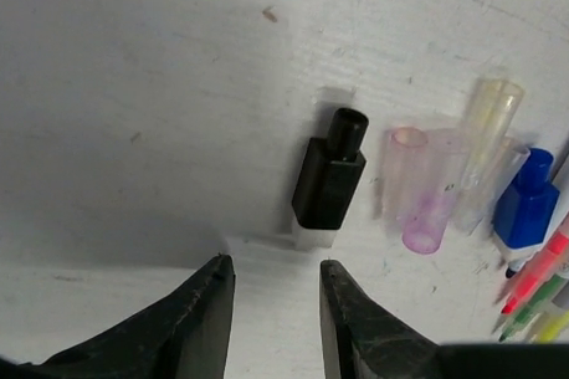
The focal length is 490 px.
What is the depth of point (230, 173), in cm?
13.1
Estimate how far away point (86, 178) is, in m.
0.123
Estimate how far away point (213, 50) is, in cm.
10.9
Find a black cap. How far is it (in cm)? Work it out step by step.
Location: (349, 123)
Edges: (336, 158), (355, 109)
Apparent span = √((355 - 336)² + (158 - 109)²) = 53 px
Physical span ≈ 1.3 cm
Distance from the camera = focal length × physical span / apparent span = 490 × 1.3 / 53 = 12.0 cm
